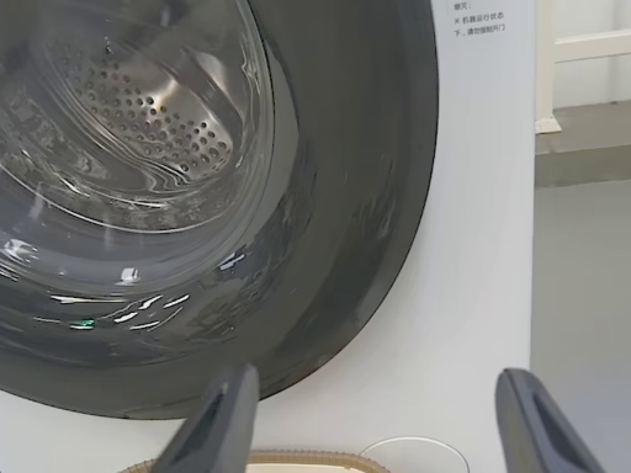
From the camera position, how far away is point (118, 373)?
17.76 inches

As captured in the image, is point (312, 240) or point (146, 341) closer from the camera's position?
point (312, 240)

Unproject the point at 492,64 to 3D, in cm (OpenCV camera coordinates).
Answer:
(10.2, -9.9, 35.3)

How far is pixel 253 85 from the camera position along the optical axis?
0.397 metres

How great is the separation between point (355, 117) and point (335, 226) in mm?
65

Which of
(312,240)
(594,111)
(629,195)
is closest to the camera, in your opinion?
(312,240)

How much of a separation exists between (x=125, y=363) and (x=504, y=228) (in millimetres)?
285

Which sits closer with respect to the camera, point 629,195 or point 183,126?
point 183,126

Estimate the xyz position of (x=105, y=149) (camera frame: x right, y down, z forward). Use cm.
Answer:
(-15.6, -6.4, 47.2)

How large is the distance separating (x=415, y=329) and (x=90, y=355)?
0.787 feet

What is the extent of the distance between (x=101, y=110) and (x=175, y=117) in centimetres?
5.6

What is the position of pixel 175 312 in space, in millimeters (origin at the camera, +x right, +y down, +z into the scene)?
(-97, 53, 431)

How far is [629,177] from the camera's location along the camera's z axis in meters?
1.120

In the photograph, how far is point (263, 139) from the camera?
16.00 inches

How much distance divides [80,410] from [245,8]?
32.9cm

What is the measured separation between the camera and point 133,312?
0.443m

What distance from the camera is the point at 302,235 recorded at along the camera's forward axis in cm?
37.4

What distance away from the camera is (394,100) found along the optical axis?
31.9 cm

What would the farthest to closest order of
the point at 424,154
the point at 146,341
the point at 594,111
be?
the point at 594,111 → the point at 146,341 → the point at 424,154

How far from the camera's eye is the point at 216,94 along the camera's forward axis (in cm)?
42.5

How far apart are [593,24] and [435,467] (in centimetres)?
97.4

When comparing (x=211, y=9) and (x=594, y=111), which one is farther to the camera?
(x=594, y=111)

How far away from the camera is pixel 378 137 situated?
0.330m
